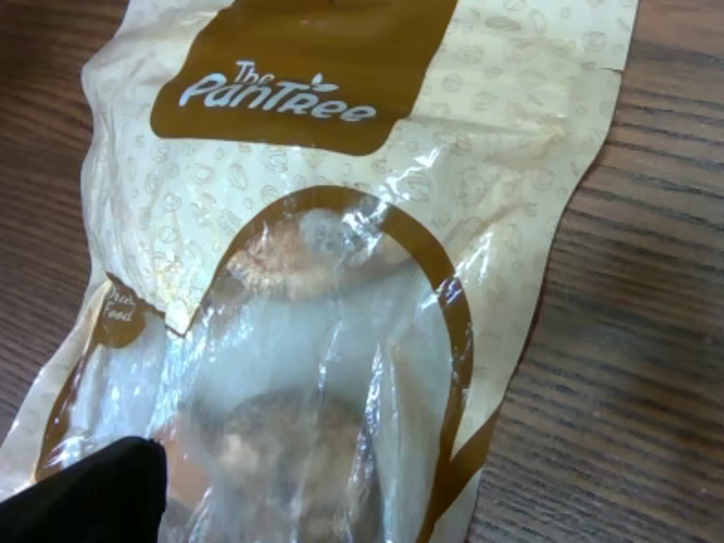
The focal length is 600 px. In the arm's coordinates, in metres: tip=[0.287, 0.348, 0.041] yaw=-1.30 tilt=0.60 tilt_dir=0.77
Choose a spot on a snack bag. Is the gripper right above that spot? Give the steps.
Snack bag: pixel (354, 107)
Spot straight below the gripper: (517, 416)
Gap right in the picture: about -0.035 m
Gap up in the picture: about 0.074 m
Picture right, in the arm's axes = (cos(yaw), sin(yaw)) = (cos(-1.30), sin(-1.30)) = (0.267, -0.964)
Picture up, in the arm's axes = (-sin(yaw), cos(yaw)) = (0.964, 0.267)
Move = gap right * picture right + gap up * picture up = -0.035 * (0.267, -0.964) + 0.074 * (0.964, 0.267) = (0.062, 0.053) m
New position = tip + move = (0.287, 0.348) + (0.062, 0.053) = (0.349, 0.401) m
Distance to move = sqrt(0.062^2 + 0.053^2) = 0.082 m
Lined up (within 0.02 m)? 0.082 >= 0.02, so no
